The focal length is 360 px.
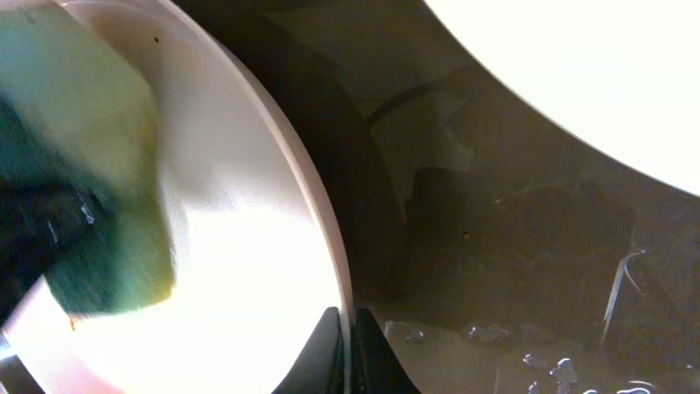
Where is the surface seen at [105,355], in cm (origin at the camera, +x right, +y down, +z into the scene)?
(-11.4, 7.5, 16.5)

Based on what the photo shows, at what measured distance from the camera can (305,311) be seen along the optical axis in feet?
0.376

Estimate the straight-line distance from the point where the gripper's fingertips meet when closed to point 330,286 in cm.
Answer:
1.6

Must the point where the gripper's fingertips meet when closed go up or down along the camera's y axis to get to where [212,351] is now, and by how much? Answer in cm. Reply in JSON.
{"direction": "down", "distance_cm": 2.6}

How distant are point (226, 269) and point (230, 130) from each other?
0.050 metres

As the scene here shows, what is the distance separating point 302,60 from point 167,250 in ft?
0.291

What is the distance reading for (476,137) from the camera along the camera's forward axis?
8.6 cm

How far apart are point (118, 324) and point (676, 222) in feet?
0.651

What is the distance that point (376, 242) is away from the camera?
0.104 metres

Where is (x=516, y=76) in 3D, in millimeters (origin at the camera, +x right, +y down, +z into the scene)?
(30, -21, 62)

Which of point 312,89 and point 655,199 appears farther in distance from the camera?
point 312,89

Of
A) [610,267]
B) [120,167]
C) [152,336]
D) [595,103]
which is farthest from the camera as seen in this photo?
[152,336]

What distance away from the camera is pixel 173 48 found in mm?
108

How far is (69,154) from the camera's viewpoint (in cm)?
11.0

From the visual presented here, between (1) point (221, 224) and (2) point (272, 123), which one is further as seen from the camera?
(1) point (221, 224)

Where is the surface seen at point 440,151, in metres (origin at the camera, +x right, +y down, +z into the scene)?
(0.024, -0.011, 0.090)

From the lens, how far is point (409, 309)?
0.345ft

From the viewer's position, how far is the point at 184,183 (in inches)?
4.82

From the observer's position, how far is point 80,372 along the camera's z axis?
16.8 centimetres

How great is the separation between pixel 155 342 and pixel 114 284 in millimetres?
38

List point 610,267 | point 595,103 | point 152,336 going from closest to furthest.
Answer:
1. point 595,103
2. point 610,267
3. point 152,336

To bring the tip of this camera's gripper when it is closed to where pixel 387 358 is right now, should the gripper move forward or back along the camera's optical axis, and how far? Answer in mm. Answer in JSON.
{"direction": "back", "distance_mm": 29}

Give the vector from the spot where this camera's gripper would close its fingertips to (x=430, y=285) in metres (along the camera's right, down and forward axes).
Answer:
(0.024, -0.009, 0.006)

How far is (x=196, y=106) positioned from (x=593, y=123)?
0.104 m

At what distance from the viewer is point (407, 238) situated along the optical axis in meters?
0.100

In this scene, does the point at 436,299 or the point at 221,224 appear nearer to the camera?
the point at 436,299
